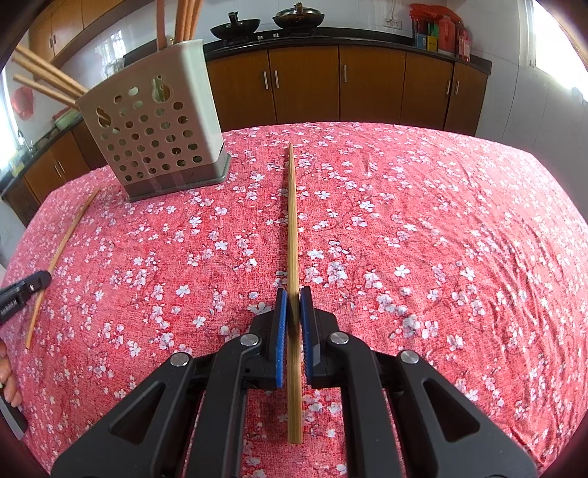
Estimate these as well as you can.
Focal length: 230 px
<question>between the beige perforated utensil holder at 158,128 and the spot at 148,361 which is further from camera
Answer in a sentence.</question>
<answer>The farther one is the beige perforated utensil holder at 158,128.</answer>
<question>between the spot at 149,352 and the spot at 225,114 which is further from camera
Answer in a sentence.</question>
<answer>The farther one is the spot at 225,114.</answer>
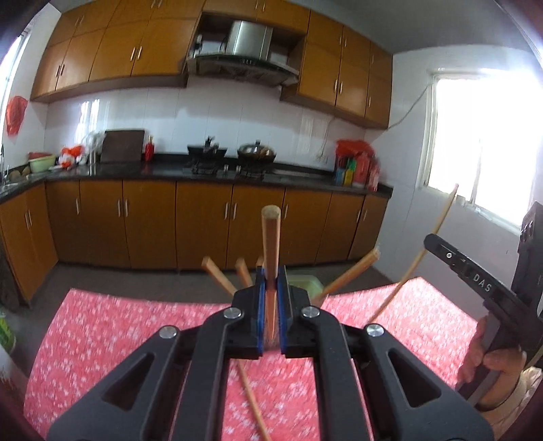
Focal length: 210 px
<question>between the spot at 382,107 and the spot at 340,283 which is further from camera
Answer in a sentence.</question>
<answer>The farther one is the spot at 382,107.</answer>
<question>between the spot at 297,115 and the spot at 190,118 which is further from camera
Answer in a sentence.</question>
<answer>The farther one is the spot at 297,115.</answer>
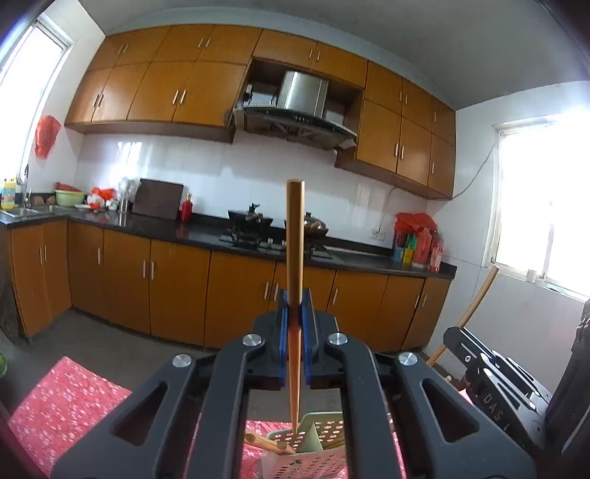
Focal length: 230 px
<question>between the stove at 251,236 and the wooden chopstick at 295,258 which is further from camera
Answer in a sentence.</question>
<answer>The farther one is the stove.</answer>
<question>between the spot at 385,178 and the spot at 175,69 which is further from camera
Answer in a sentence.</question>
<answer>The farther one is the spot at 385,178.</answer>
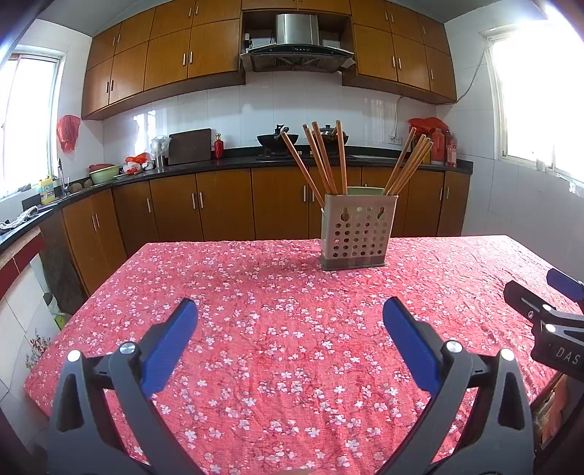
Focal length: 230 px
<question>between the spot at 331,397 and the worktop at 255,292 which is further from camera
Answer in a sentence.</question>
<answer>The farther one is the worktop at 255,292.</answer>
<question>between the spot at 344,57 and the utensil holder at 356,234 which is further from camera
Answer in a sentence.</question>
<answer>The farther one is the spot at 344,57.</answer>
